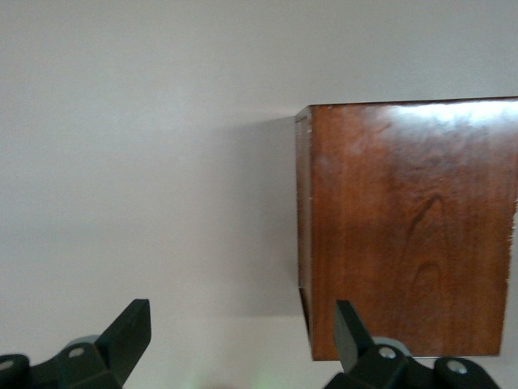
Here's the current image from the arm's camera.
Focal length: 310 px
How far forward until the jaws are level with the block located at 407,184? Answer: 228 millimetres
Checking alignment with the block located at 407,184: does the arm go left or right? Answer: right
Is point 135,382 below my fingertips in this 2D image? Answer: yes
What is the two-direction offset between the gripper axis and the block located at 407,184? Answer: right 190 millimetres, up 59 millimetres
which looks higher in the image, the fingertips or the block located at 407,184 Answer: the block located at 407,184
